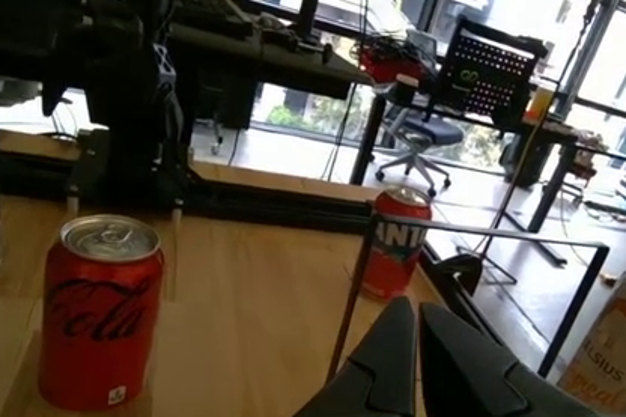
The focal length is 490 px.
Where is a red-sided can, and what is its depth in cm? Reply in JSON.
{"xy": [106, 259], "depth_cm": 28.0}
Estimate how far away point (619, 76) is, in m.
4.396
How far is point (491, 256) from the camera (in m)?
2.993
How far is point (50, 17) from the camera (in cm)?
29.3
